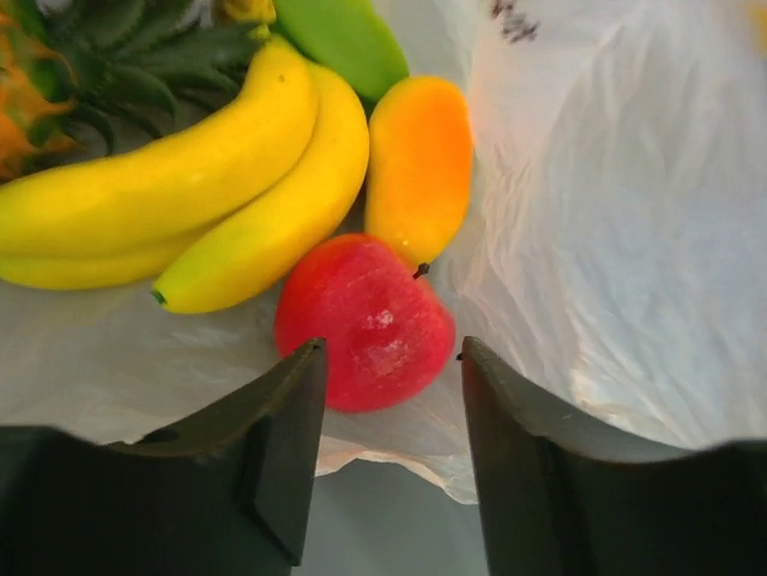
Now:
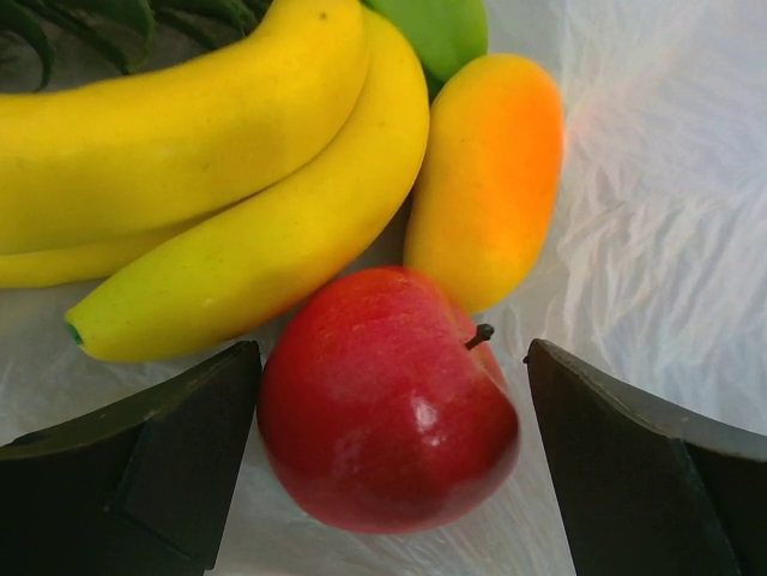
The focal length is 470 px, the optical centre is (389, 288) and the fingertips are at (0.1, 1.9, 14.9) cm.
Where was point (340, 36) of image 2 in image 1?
[295, 90]
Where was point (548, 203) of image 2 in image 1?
[460, 175]
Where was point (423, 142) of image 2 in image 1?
[366, 148]
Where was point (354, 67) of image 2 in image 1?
[307, 108]
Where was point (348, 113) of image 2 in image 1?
[309, 137]
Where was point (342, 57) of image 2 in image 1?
[298, 102]
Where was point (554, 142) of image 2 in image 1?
[461, 131]
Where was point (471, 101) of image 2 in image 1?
[396, 113]
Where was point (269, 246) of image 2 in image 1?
[271, 229]
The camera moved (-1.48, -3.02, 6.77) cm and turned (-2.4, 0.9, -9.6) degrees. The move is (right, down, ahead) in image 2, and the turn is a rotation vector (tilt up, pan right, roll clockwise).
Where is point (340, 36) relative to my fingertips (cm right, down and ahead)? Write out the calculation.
In image 1: (295, 90)
Lens distortion: small
With the camera's turn undone = (295, 90) rotated by (2.4, -0.9, 9.6) degrees = (322, 52)
Shift in x = 322 - 340 = -18 px
Pixels from centre = 322 - 389 = -67 px
Depth = (focal length · move right - pixels from centre · move ahead) / shift = (470 · (-1.48) - (-67) · 6.77) / (-18) = (-695.6 - (-453.59)) / (-18) = -242.01 / (-18) = 13.4 cm
Right of the camera = (x - centre x) · depth / focal length = (340 - 389) · 13.4 / 470 = -1.4 cm
Down from the camera = (y - centre y) · depth / focal length = (36 - 288) · 13.4 / 470 = -7.2 cm
From the fingertips = (right, down, depth) - fingertips = (-1.4, -7.2, 13.4) - (0.1, 1.9, 14.9) = (-1.5, -9.1, -1.5) cm
Between the fingers? no
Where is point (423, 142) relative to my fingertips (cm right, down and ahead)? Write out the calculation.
In image 1: (366, 148)
Lens distortion: small
With the camera's turn undone = (366, 148) rotated by (2.4, -0.9, 9.6) degrees = (384, 124)
Shift in x = 384 - 423 = -39 px
Pixels from centre = 384 - 389 = -5 px
Depth = (focal length · move right - pixels from centre · move ahead) / shift = (470 · (-1.48) - (-5) · 6.77) / (-39) = (-695.6 - (-33.85)) / (-39) = -661.75 / (-39) = 17.0 cm
Right of the camera = (x - centre x) · depth / focal length = (423 - 389) · 17.0 / 470 = 1.2 cm
Down from the camera = (y - centre y) · depth / focal length = (142 - 288) · 17.0 / 470 = -5.3 cm
From the fingertips = (right, down, depth) - fingertips = (1.2, -5.3, 17.0) - (0.1, 1.9, 14.9) = (1.1, -7.2, 2.1) cm
Between the fingers? no
